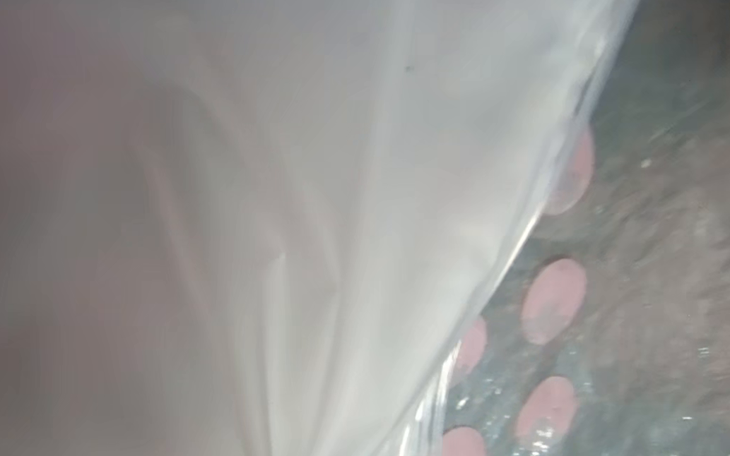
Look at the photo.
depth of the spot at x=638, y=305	18.5 cm
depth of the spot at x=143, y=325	8.9 cm
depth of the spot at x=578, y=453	18.9 cm
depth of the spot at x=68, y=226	7.7 cm
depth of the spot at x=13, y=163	7.1 cm
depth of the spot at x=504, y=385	15.6 cm
